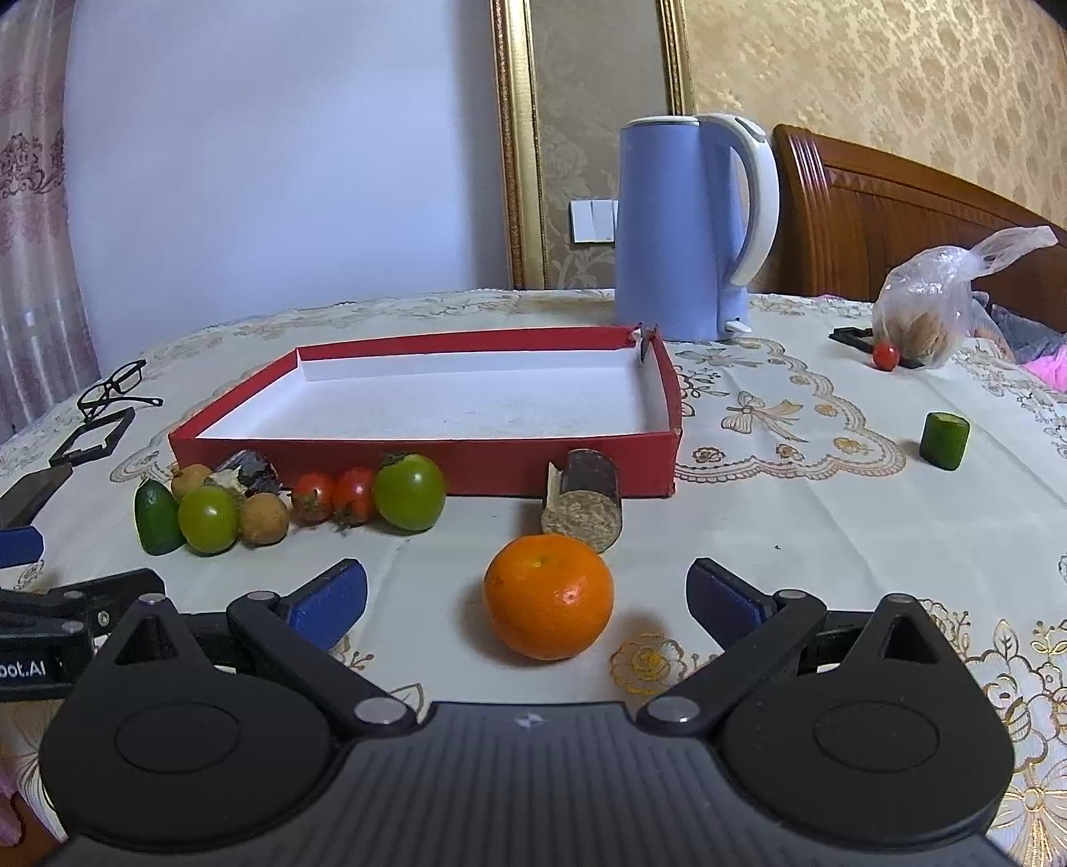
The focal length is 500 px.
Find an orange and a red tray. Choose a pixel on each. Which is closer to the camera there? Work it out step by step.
Orange: pixel (549, 597), depth ≈ 14.8 cm
Red tray: pixel (511, 465), depth ≈ 23.6 cm
Comparison: 14.8 < 23.6
Answer: orange
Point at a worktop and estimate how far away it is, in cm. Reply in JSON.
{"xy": [801, 494], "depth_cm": 22.8}
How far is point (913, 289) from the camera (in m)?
0.342
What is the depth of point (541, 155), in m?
0.882
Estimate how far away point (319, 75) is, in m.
0.819
